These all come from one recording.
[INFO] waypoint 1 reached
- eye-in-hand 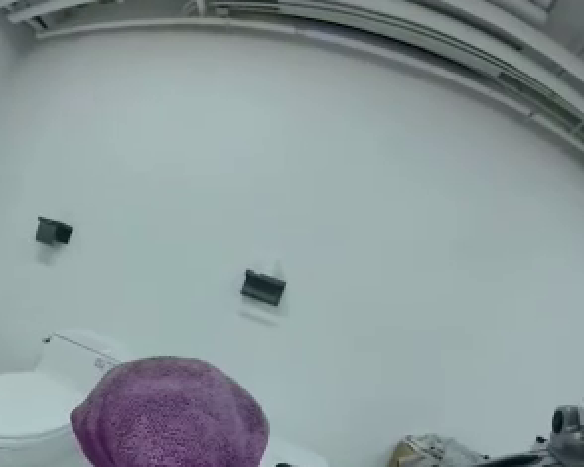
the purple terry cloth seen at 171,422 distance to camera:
8.7 cm
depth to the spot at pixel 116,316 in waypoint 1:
118.7 cm
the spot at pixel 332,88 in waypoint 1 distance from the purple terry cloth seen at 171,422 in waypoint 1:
175.1 cm
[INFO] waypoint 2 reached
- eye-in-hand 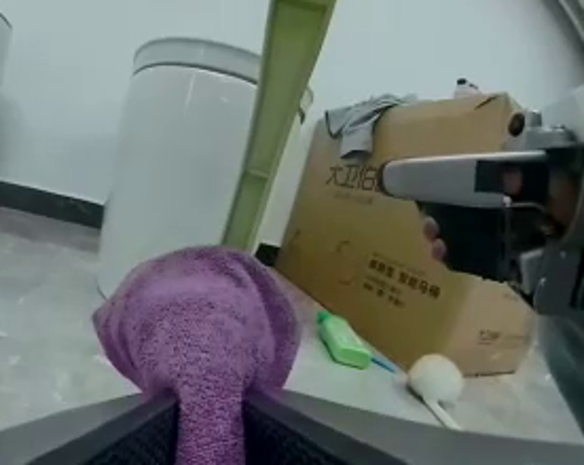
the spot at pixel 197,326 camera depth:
10.6 cm
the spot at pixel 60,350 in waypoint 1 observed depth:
83.9 cm
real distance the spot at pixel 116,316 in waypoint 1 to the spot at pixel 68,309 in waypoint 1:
28.8 cm
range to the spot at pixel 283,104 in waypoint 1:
156.8 cm
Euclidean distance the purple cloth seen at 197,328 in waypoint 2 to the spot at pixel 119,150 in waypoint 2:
46.2 cm
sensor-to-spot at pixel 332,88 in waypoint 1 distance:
162.1 cm
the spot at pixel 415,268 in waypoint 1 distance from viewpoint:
136.3 cm
